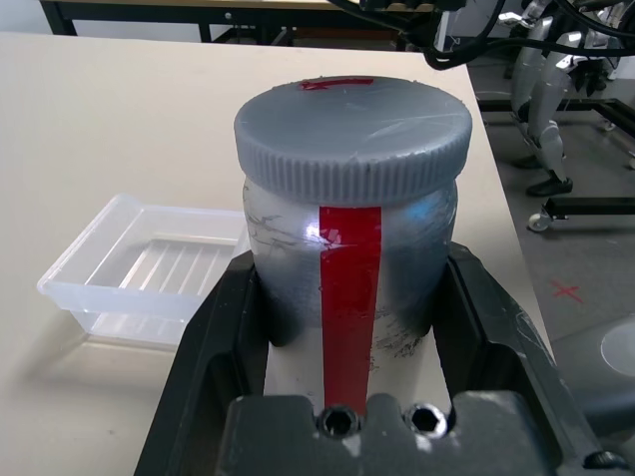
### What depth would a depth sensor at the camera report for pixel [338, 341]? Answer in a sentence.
Pixel [338, 341] has a depth from the camera of 3.8 inches.

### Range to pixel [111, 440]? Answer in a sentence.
Looking through the camera, pixel [111, 440] is about 7.1 inches away.

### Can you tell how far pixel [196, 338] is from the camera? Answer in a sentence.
Along the camera's viewing axis, pixel [196, 338] is 3.2 inches out.

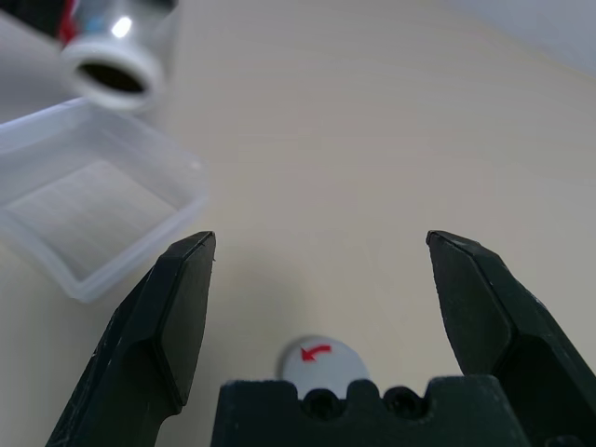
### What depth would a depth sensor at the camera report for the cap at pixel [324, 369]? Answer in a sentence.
The cap at pixel [324, 369] has a depth from the camera of 7.4 inches.

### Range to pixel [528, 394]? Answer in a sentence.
Looking through the camera, pixel [528, 394] is about 3.0 inches away.

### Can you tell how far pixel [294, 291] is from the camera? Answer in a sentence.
Along the camera's viewing axis, pixel [294, 291] is 9.0 inches out.

